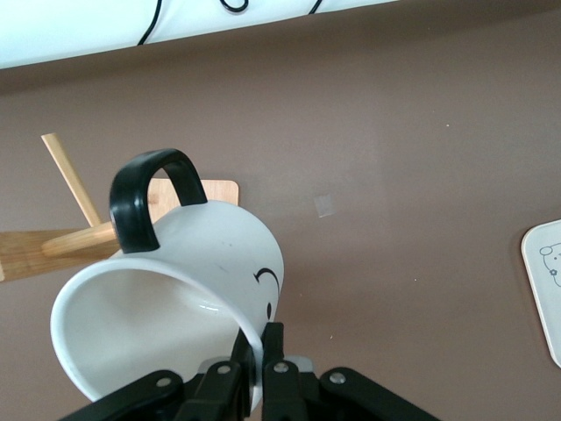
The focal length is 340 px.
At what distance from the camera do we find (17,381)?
50.5 cm

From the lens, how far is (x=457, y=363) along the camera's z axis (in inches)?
19.28

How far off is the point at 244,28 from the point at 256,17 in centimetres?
2.5

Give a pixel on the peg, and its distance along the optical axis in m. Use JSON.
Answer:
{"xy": [83, 239], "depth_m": 0.191}

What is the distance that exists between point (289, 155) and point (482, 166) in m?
0.282

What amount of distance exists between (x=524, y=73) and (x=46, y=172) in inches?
28.52

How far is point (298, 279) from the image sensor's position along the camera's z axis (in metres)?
0.496

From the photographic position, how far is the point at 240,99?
501 millimetres

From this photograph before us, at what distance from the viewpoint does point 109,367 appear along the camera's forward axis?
0.161 m

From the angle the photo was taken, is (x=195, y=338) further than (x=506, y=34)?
No

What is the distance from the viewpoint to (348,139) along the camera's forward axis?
0.497 m

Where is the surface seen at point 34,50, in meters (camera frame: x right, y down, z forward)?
(-0.372, -0.245, 0.505)

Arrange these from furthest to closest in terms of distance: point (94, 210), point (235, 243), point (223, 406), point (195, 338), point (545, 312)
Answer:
point (545, 312) → point (94, 210) → point (195, 338) → point (235, 243) → point (223, 406)

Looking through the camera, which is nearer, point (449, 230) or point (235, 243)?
point (235, 243)

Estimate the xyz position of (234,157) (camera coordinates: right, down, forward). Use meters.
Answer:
(-0.072, -0.084, 0.500)

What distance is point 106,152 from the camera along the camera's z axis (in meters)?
0.505

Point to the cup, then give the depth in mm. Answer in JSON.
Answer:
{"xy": [175, 290], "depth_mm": 215}

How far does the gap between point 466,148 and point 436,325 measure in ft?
0.859

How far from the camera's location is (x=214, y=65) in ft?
1.651
